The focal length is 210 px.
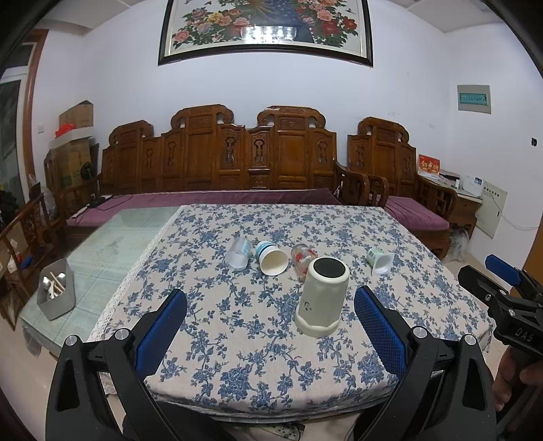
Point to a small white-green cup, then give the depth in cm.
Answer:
(380, 260), 49.8 cm

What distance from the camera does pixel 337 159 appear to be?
1.587 metres

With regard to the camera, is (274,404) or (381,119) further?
(381,119)

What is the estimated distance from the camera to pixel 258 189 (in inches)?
60.64

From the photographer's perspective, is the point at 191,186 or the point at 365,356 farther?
the point at 191,186

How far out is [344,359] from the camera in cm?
29.9

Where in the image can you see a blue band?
(261, 247)

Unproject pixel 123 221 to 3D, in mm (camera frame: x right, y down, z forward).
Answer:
(-683, -43, 787)

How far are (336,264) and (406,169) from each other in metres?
1.707

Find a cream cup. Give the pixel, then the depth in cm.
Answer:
[322,297], 30.9 cm

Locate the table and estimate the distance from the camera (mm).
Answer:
[238, 356], 309 mm

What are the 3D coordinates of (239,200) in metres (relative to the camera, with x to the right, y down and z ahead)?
(-0.203, -0.188, 1.318)

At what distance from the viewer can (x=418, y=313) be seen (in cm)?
37.1

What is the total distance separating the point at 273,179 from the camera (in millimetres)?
1542

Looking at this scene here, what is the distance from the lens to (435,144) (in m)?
1.435

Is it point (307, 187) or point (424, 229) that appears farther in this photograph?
point (307, 187)

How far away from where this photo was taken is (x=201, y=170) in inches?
59.69

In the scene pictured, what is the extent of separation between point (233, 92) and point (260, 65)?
1.028 feet

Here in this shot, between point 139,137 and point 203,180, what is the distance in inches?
29.44

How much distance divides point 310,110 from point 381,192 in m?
0.861

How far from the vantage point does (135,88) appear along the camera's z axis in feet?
4.073

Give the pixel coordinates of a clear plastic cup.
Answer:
(238,253)
